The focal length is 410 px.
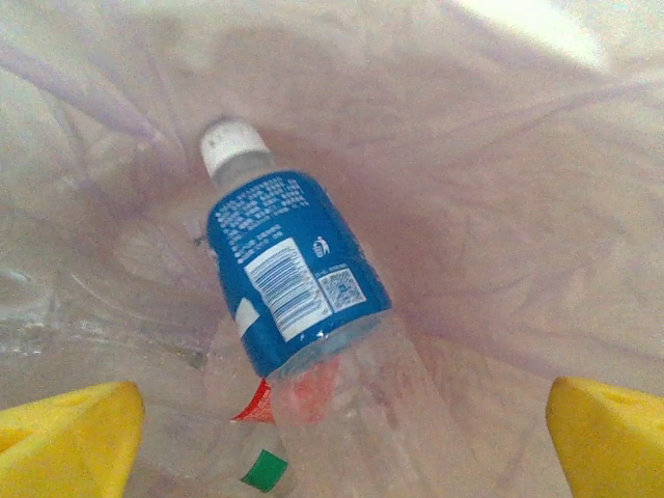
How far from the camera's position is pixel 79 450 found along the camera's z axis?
0.072m

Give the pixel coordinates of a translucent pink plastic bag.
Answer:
(497, 209)

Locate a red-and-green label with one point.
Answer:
(268,458)

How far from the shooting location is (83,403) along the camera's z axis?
0.078m

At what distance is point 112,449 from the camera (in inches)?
3.25

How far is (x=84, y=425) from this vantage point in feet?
0.243

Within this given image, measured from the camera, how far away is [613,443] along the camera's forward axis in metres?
0.072

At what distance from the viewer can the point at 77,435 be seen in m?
0.072

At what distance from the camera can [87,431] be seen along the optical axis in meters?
0.075

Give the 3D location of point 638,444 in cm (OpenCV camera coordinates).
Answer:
(4.9, 3.2, 6.6)

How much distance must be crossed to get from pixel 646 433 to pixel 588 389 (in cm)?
1.6

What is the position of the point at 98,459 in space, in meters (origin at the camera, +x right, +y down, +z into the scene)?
(-0.046, 0.041, 0.078)

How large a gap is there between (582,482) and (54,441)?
9.8 centimetres

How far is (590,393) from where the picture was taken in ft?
0.260
